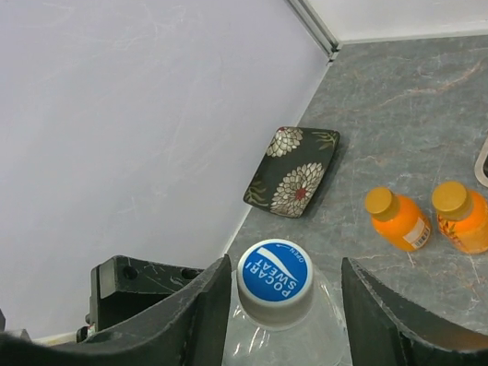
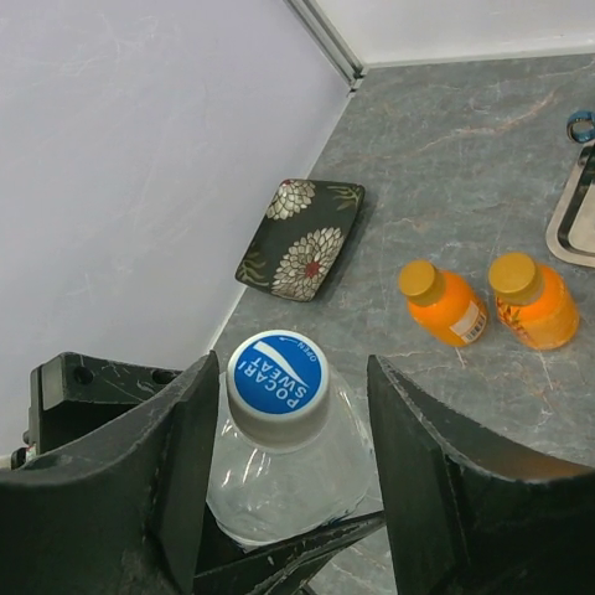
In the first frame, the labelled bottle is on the right.
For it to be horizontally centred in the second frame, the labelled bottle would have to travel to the left.
